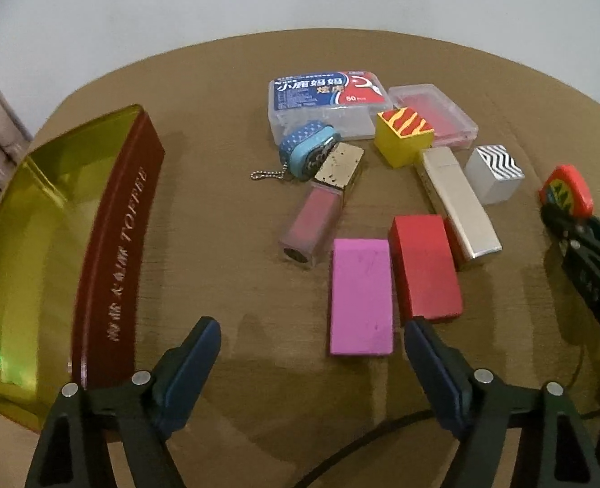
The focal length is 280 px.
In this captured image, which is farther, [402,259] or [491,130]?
[491,130]

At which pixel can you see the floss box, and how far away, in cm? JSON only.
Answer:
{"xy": [325, 96], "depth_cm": 17.6}

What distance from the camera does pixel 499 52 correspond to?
0.963 ft

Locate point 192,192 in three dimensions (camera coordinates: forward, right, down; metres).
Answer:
(0.186, -0.077, -0.037)

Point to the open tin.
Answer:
(45,246)

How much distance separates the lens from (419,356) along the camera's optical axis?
8.5cm

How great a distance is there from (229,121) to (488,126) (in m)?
0.242

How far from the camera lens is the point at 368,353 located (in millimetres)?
113

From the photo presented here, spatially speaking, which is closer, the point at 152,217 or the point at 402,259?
the point at 402,259

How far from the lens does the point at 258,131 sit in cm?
21.1

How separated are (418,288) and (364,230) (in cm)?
5.0

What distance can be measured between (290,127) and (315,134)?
0.093 ft

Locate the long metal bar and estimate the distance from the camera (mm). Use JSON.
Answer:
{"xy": [459, 210], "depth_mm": 141}

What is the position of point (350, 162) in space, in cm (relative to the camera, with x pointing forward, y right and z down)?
(16.0, 3.0, -4.9)

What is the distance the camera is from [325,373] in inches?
4.88

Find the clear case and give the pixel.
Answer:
(442, 113)

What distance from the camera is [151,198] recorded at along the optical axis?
0.185 meters

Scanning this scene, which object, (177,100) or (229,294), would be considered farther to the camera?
(177,100)

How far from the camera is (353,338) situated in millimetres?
117

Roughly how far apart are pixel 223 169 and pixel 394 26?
0.363 metres

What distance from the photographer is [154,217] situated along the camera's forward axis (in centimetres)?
17.9
